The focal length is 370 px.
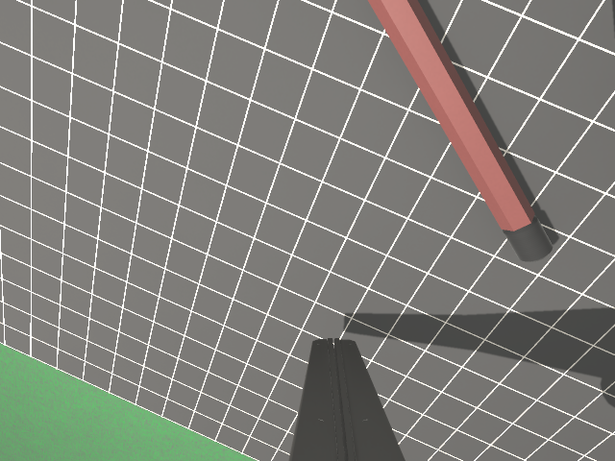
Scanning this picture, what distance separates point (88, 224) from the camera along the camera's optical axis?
0.437 ft

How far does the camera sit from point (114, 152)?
11.9 centimetres

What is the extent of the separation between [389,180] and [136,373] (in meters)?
0.139

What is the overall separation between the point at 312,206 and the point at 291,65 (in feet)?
0.130

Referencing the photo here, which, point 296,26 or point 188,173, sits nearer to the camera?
point 296,26

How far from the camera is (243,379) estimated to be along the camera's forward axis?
0.492 ft

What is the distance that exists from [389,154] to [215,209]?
5.8 cm

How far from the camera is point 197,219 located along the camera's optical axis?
4.83 inches

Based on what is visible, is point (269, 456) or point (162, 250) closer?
point (162, 250)

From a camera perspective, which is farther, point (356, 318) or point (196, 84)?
point (356, 318)

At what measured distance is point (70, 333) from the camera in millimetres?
160

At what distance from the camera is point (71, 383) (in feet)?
4.936

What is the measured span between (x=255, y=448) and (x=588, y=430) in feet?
0.430

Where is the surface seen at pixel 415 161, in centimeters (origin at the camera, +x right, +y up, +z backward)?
(3.0, 1.9, -10.1)

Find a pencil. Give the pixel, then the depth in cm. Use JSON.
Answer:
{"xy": [463, 125], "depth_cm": 8.7}

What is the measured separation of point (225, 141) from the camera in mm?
109

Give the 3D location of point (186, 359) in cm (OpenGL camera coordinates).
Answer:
(-5.0, -5.4, -15.2)

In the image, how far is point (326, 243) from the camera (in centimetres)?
11.6
